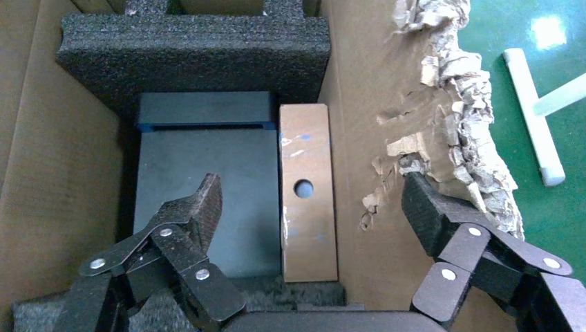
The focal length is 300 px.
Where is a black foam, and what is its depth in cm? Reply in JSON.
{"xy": [130, 54], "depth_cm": 29.5}
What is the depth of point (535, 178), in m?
1.147
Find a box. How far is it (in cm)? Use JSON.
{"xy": [61, 152], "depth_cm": 29.4}
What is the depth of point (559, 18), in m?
1.346
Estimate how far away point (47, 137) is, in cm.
27.8
